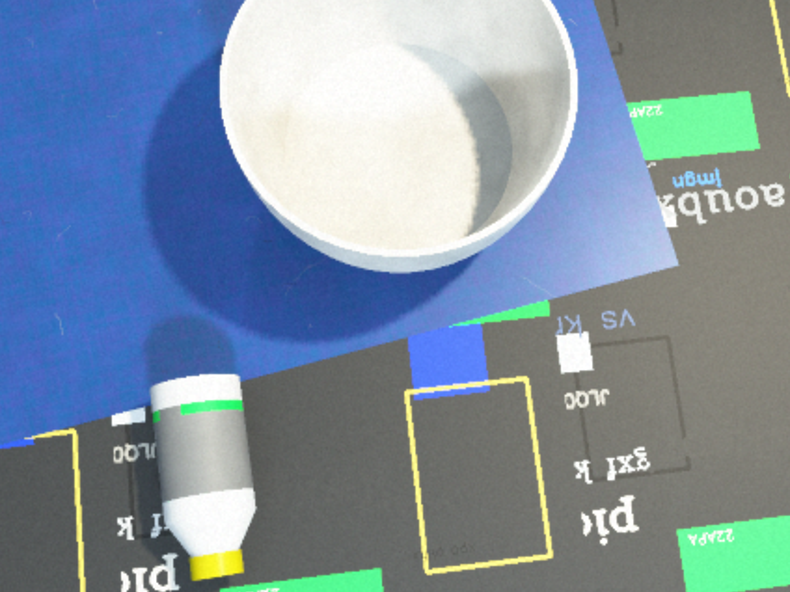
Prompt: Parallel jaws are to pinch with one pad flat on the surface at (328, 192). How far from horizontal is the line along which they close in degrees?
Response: 90

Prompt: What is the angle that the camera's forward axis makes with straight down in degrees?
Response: 12

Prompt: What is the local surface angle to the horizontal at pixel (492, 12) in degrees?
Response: 80

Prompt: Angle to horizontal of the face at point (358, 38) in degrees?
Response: 69

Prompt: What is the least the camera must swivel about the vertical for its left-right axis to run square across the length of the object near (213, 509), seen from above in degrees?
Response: 10

